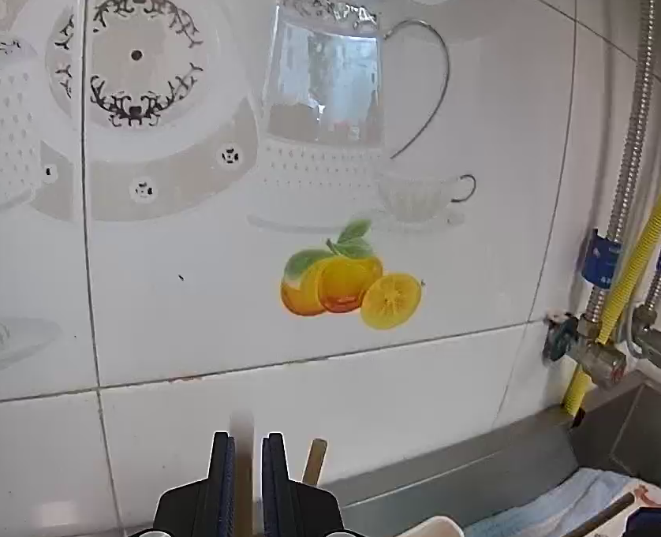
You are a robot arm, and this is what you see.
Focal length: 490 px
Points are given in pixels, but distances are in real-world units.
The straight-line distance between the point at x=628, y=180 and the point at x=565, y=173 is 2.2 in.
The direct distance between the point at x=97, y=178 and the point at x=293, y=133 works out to 3.8 in.
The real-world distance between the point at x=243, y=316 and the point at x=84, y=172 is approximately 4.4 in.
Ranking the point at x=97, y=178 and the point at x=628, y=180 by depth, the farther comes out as the point at x=628, y=180.
